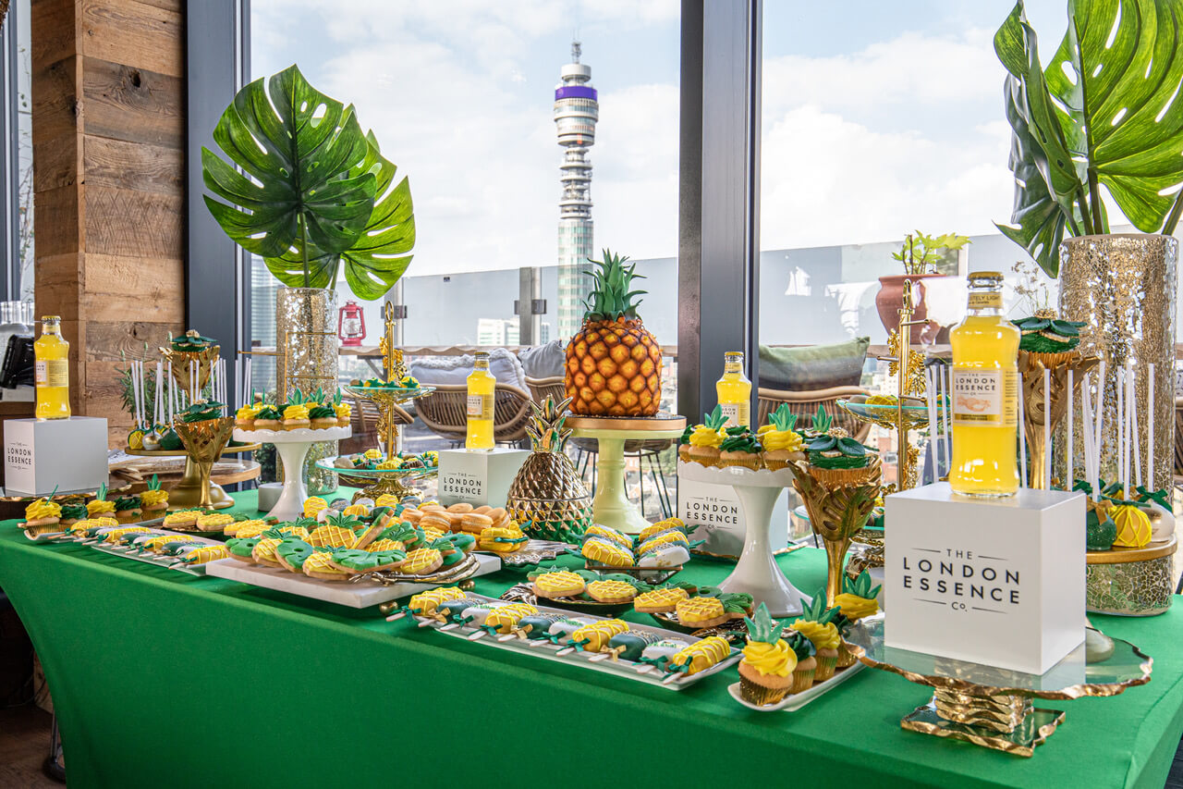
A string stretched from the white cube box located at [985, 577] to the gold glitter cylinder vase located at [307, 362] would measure 166 cm.
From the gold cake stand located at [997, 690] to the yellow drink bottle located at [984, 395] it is 25 cm.
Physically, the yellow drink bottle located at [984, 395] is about 19 cm in length.
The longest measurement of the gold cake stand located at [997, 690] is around 25 cm.
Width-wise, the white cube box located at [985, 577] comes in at 16 cm.
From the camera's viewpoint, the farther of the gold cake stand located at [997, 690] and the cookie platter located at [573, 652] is the cookie platter.
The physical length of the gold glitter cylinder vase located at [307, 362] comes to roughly 41 cm.
